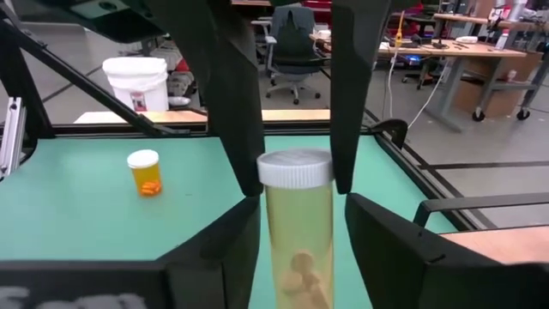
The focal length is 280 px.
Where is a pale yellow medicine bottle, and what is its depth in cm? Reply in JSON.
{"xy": [295, 245], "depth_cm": 9.1}
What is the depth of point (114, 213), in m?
0.415
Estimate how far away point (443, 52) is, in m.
2.347
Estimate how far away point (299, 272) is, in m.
0.095
